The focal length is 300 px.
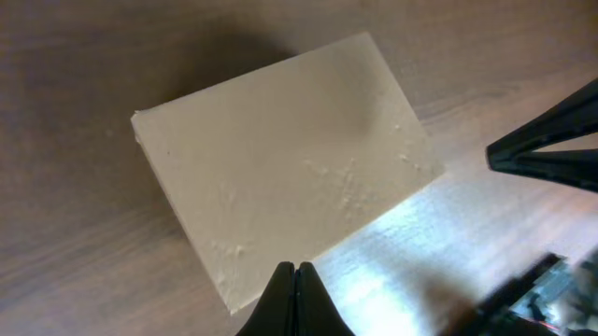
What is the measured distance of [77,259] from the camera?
0.864 ft

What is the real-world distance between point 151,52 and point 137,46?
1.2 centimetres

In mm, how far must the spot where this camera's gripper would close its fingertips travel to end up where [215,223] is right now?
125

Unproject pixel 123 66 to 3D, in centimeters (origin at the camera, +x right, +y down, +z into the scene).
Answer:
(-15.9, -9.2, 27.2)

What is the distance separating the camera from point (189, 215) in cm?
20.0

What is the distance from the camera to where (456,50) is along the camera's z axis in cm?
43.6

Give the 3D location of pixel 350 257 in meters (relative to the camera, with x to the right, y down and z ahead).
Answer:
(0.063, 0.110, 0.377)

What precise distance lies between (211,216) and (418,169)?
184 mm

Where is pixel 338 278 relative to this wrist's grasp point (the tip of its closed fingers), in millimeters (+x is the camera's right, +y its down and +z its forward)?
(48, 101, 276)

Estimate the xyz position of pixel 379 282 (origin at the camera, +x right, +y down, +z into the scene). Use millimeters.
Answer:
(105, 149, 397)

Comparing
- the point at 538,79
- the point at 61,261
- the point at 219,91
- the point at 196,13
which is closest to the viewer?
the point at 219,91

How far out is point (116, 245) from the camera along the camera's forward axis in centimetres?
27.5

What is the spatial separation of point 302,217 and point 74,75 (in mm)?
229

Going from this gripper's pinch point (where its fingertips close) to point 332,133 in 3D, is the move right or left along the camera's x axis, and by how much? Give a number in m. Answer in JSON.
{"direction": "right", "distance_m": 0.026}

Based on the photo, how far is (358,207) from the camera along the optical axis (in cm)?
25.1

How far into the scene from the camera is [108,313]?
0.901 ft

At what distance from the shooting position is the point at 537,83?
0.516 metres

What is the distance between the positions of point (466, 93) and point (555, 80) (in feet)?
0.763

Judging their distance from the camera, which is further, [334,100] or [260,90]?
[334,100]

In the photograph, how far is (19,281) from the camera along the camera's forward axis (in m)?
0.248

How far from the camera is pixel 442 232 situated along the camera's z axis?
43.9 cm

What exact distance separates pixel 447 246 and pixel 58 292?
1.522 feet

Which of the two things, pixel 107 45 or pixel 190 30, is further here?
pixel 190 30

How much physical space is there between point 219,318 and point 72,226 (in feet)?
0.541

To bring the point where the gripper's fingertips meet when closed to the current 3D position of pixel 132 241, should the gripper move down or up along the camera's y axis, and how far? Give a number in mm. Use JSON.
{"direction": "down", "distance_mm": 34}

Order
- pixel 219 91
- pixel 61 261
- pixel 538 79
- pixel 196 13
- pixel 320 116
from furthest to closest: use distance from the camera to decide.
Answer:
pixel 538 79 > pixel 196 13 > pixel 61 261 > pixel 320 116 > pixel 219 91

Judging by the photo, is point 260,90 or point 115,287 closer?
point 260,90
